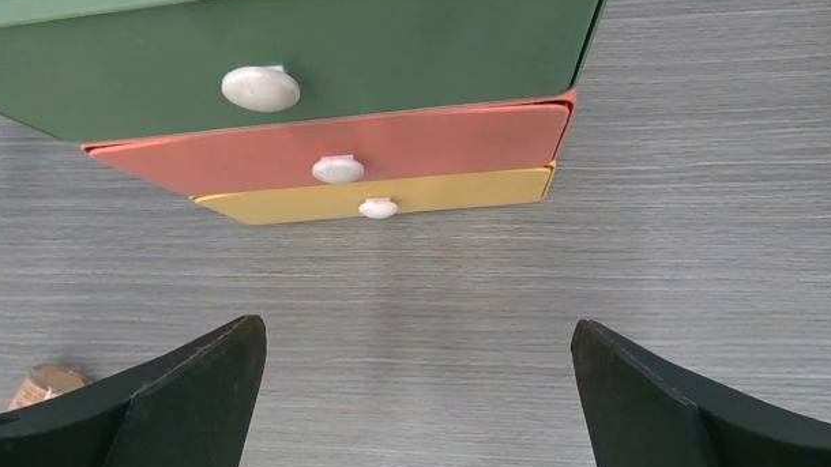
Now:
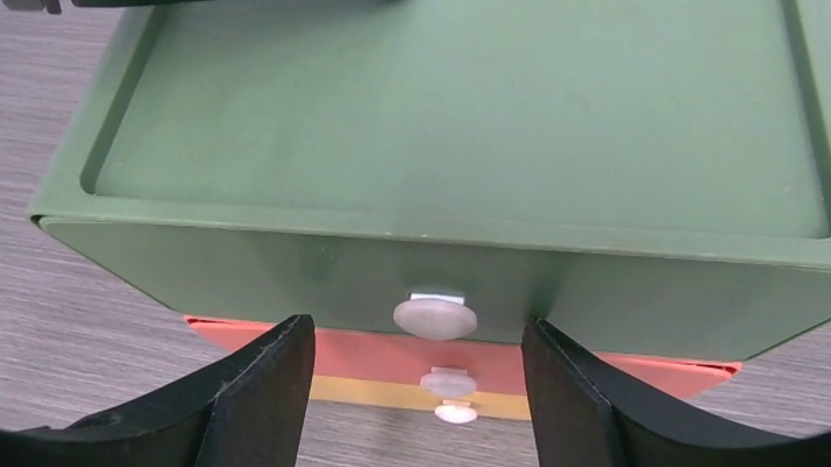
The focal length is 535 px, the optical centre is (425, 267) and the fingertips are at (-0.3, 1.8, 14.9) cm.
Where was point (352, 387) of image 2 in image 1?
[278, 200]
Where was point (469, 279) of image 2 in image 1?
[266, 36]
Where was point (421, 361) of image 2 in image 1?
[307, 152]
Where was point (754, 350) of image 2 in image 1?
[569, 72]
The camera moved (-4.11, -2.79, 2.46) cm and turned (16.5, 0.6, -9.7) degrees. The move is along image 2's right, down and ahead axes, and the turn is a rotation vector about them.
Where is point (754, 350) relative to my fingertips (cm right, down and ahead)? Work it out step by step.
In image 1: (569, 72)
Lens distortion: small
Corrected for the turn = (569, 72) rotated by (-16.5, -0.6, 9.7) degrees = (572, 258)
Parallax in x = 572 - 754 = -182 px
Pixels from centre = 572 - 425 = 147 px
Depth = (focal length · move right - pixels from centre · move ahead) / parallax = (535 · (-4.11) - 147 · 2.46) / (-182) = (-2198.85 - 361.62) / (-182) = -2560.47 / (-182) = 14.1 cm
Right of the camera = (x - centre x) · depth / focal length = (754 - 425) · 14.1 / 535 = 8.7 cm
Down from the camera = (y - centre y) · depth / focal length = (350 - 267) · 14.1 / 535 = 2.2 cm
From the fingertips = (right, down, depth) - fingertips = (8.7, 2.2, 14.1) - (-0.3, 1.8, 14.9) = (9.0, 0.4, -0.8) cm
Between the fingers? no
